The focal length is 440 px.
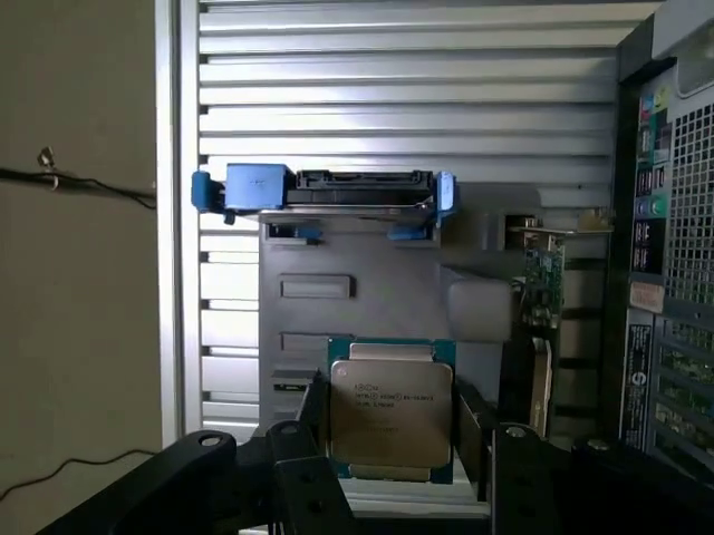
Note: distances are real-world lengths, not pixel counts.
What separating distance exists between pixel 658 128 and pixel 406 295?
20.0 cm

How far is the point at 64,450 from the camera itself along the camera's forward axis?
50.55 inches

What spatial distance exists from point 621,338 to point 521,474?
282mm

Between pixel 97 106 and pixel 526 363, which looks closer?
pixel 526 363

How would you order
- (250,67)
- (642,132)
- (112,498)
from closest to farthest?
(112,498)
(642,132)
(250,67)

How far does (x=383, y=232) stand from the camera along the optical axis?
33.6 centimetres

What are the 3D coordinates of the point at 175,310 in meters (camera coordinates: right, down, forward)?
(-0.148, 0.031, 0.358)

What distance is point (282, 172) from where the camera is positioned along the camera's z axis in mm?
188

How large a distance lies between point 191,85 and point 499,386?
0.335 meters

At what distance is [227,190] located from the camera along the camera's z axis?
7.46 inches

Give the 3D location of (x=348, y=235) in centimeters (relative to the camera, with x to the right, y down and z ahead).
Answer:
(-0.6, -2.8, 33.9)

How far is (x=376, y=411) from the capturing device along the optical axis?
137 millimetres

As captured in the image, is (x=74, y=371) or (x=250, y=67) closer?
(x=250, y=67)

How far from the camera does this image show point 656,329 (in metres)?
0.298

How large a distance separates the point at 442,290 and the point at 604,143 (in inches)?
6.48

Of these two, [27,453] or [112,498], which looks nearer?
[112,498]

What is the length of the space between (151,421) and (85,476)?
27.8 cm

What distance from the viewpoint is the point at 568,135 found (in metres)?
0.326

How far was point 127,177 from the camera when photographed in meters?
1.214

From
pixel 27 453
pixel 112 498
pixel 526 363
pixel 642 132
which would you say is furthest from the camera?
pixel 27 453

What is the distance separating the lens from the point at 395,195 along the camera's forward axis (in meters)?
0.189

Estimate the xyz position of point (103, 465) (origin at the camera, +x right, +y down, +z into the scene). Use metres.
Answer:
(-0.742, 0.565, 1.272)

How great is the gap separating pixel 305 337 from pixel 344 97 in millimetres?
187
